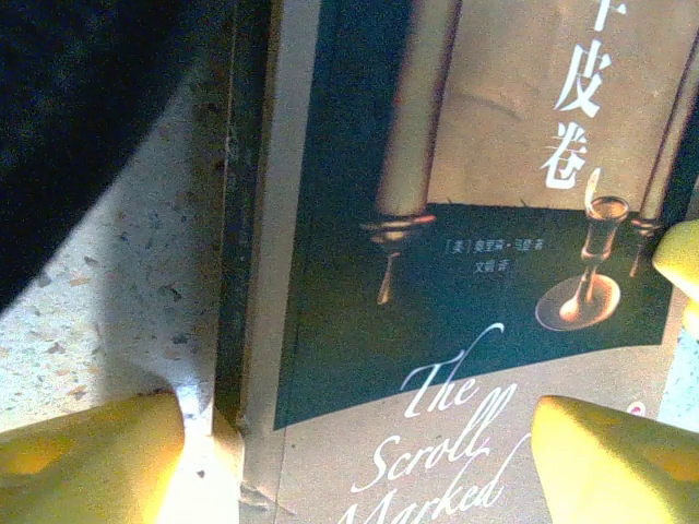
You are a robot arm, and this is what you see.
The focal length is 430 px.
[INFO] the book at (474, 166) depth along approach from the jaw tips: 0.8 inches
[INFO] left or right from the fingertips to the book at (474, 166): right
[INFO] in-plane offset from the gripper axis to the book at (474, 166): right: 1.0 inches / up: 2.0 inches
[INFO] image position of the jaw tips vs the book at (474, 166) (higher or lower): lower
